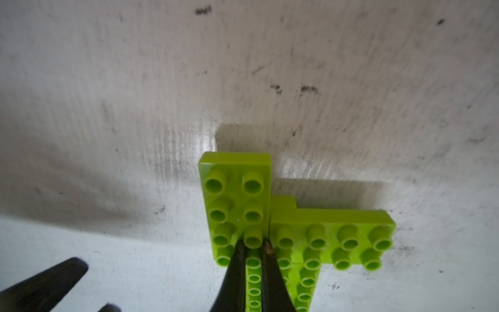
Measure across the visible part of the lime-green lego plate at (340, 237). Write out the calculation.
Actual size: about 6.7 cm
Edge pixels: (270, 228), (391, 245)
Size in pixels = sqrt((391 - 270)^2 + (245 - 228)^2) = 122 px
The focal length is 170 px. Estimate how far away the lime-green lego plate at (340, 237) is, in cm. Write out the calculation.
Depth = focal length * actual size / size in pixels = 170 * 6.7 / 122 = 9.3 cm
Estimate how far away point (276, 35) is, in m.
0.072
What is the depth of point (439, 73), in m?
0.078
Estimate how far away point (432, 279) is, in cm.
14.6
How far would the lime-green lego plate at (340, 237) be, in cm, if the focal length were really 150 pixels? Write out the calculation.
Depth = focal length * actual size / size in pixels = 150 * 6.7 / 122 = 8.2 cm
